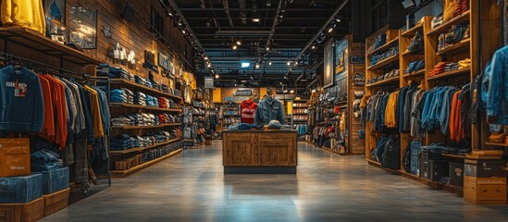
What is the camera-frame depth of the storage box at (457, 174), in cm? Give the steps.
Opposite edges: (456, 162), (455, 186)
Actual size parallel to the image plane ≈ 35.1 cm
Apparent size = √((456 - 455)² + (186 - 162)²) = 24 px
Focal length ≈ 500 px
Distance from the camera = focal length · actual size / apparent size = 500 · 35.1 / 24 = 731.2 cm
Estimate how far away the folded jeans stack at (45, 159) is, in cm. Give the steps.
Opposite edges: (30, 161), (62, 161)
Actual size parallel to the image plane ≈ 36.7 cm
Apparent size = 62 - 30 = 32 px
Distance from the camera = focal length · actual size / apparent size = 500 · 36.7 / 32 = 573.4 cm
